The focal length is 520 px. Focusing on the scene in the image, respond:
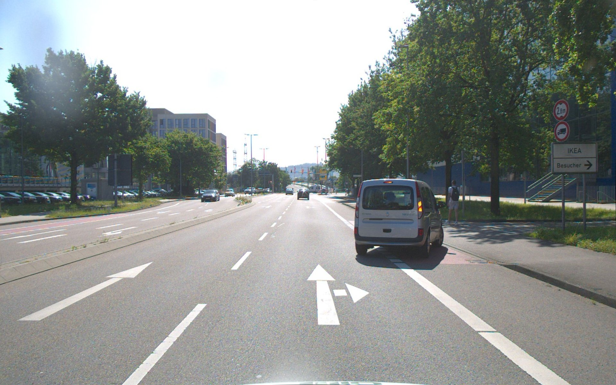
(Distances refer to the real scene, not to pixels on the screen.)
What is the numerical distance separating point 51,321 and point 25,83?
159 ft

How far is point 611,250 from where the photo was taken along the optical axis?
11702 mm

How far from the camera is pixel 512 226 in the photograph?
64.8 feet

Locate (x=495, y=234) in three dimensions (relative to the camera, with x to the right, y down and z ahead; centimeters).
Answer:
(592, 138, 1680)

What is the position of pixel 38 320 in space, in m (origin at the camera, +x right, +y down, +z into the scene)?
(-3.20, 1.45, 6.02)

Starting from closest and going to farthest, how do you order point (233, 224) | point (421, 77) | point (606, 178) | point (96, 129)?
point (233, 224) → point (421, 77) → point (606, 178) → point (96, 129)

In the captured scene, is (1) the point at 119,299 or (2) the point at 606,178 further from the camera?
(2) the point at 606,178

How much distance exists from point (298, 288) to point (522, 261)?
16.9 ft

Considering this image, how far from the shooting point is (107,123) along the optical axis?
46100 millimetres

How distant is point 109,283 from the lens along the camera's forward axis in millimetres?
8348

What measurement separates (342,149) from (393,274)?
62.9 meters

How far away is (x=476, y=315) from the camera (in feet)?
21.0

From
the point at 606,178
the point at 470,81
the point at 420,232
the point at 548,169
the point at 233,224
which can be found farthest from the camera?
the point at 606,178

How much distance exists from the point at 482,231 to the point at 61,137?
40515mm

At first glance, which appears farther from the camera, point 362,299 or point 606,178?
point 606,178

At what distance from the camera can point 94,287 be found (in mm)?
8040

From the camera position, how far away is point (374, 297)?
24.6 ft

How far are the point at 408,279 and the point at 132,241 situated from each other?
8551 mm

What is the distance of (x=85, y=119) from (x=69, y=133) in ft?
7.66

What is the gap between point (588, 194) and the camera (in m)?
45.1

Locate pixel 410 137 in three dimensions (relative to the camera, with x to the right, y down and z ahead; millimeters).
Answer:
(5784, -2967, 30796)

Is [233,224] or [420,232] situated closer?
[420,232]

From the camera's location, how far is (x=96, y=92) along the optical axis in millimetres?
47107
